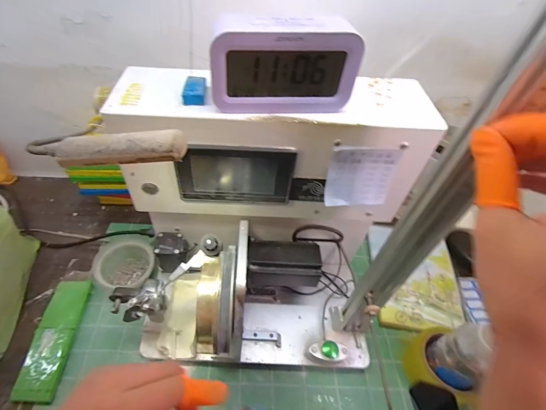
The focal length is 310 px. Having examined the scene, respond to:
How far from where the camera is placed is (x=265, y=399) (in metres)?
0.444

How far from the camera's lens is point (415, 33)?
0.494 m

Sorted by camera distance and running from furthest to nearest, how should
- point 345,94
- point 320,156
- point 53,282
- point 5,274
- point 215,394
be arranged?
point 53,282 > point 5,274 > point 320,156 > point 345,94 > point 215,394

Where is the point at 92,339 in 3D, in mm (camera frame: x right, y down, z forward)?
(-289, 215, 464)

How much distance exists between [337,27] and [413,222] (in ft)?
0.620

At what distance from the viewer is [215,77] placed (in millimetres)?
280

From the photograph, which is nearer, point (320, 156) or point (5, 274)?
point (320, 156)

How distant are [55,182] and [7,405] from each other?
460mm

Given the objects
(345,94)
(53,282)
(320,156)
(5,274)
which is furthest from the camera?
(53,282)

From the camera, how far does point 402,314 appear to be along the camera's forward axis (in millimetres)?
539

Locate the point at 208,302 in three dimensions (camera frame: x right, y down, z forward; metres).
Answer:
(-0.073, 0.109, 0.337)

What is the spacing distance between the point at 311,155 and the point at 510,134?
0.177m

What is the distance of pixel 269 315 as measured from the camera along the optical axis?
0.504 m

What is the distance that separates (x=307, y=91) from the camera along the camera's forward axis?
12.04 inches

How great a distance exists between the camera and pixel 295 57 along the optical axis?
281 mm

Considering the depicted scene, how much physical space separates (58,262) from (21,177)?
0.290m

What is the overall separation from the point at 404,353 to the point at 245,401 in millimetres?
264

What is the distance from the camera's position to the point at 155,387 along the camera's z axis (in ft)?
0.711

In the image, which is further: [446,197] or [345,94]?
[345,94]

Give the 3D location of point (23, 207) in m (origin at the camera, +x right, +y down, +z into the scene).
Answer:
(-0.540, 0.005, 0.613)

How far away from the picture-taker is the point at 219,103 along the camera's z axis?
300 millimetres

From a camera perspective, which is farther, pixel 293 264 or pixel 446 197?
pixel 293 264

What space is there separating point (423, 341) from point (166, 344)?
383 millimetres
